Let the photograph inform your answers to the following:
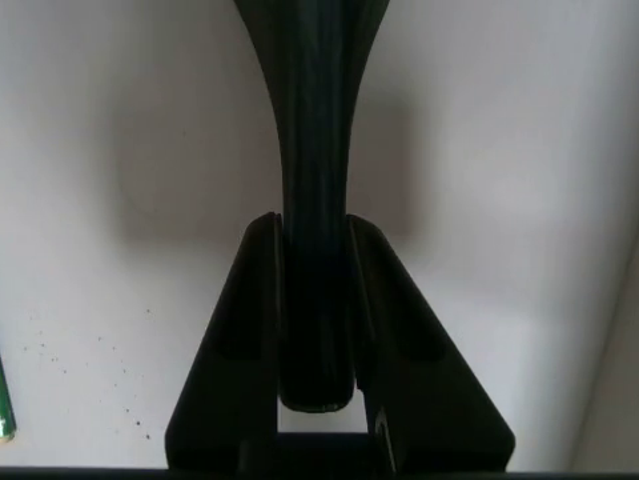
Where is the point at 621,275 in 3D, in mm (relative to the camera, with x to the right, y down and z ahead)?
(110, 13, 169)

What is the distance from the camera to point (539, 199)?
6.29 inches

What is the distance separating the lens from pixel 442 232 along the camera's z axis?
16.1cm

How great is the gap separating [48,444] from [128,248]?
86mm

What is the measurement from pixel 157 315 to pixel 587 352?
0.16m

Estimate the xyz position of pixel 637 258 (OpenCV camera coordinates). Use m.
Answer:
(0.112, 0.006, 0.165)

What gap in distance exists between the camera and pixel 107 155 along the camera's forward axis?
14.1cm

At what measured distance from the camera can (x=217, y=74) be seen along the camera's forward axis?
13.5cm

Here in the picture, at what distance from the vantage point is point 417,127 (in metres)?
0.15

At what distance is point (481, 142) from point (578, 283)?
6.6cm

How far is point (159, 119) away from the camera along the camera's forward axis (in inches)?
5.45

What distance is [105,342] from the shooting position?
0.15 m

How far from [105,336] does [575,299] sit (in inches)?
6.89

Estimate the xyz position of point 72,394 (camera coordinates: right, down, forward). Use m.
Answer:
(-0.094, 0.058, 0.157)

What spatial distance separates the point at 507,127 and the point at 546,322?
0.248 ft

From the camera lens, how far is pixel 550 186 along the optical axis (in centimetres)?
15.9

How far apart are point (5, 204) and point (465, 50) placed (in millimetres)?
161

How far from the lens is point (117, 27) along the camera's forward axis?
13.1 centimetres
